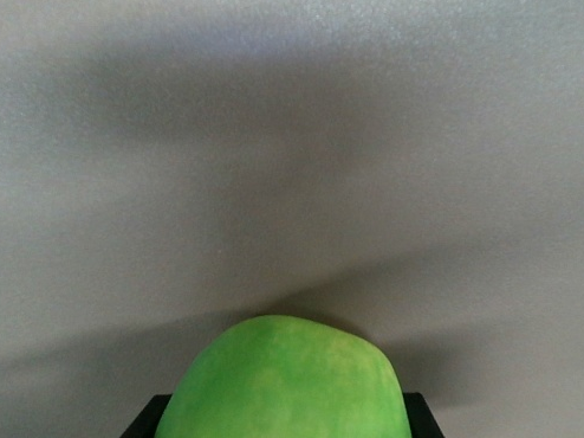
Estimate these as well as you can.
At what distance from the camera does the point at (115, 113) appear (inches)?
5.2 inches
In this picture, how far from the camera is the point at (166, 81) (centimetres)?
12.7 centimetres
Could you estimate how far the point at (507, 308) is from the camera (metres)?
0.146 metres
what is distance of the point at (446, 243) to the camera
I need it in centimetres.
13.9 centimetres
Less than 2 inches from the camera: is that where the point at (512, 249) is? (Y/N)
N
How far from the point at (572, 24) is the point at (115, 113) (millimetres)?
125 millimetres
